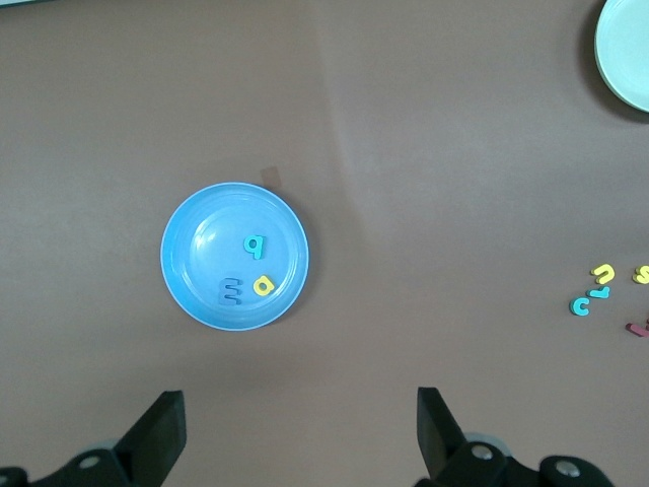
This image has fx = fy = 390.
Question: For the blue plate seen at <199, 254>, what's the left/right correction for the gripper?
Answer: The left-right offset of the blue plate seen at <199, 254> with respect to the end effector is 6.6 inches left.

Question: how far ahead of the gripper tips is the blue plate seen at <199, 254> along its axis
Answer: The forward distance from the fingertips along the approach axis to the blue plate seen at <199, 254> is 14.9 inches.

Question: In this camera frame, is the blue plate seen at <199, 254> above or below where the gripper is pointing, i.e. should it move up or down?
Answer: For pointing at the blue plate seen at <199, 254>, the required shift in the wrist image is up.

